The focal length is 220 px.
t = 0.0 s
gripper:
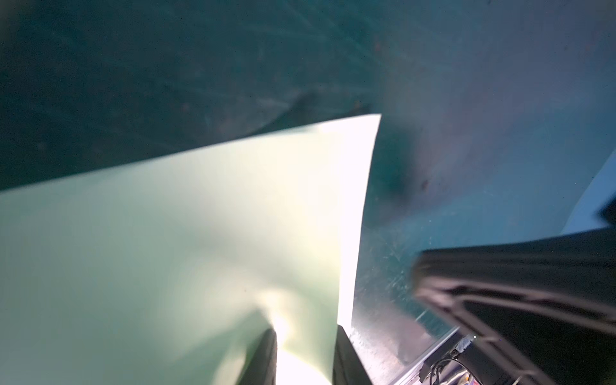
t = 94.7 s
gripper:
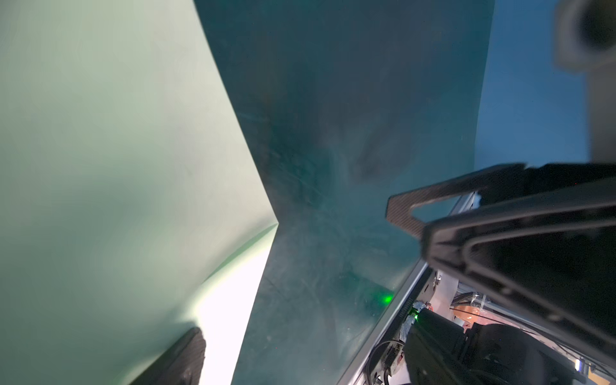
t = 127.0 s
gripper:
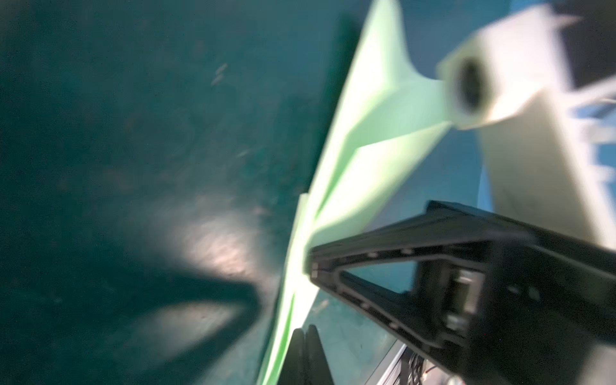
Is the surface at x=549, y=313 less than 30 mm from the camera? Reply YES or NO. NO
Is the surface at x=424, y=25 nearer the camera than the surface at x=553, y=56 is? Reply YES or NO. NO
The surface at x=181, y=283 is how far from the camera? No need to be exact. ~75 mm
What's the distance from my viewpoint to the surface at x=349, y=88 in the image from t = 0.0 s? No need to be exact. ~61 mm
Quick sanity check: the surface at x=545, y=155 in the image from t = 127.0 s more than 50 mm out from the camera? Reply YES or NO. YES
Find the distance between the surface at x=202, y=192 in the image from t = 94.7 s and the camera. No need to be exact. ~88 mm
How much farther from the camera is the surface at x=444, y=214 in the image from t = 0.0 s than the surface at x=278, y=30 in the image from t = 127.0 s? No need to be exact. 48 mm
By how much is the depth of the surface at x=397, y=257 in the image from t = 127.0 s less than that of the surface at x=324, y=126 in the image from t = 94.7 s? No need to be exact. 24 mm
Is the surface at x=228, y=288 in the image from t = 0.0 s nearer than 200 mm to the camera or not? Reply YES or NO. YES
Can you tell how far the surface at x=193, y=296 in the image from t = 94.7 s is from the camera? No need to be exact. ~95 mm
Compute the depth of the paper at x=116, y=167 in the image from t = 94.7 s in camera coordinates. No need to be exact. ~68 mm
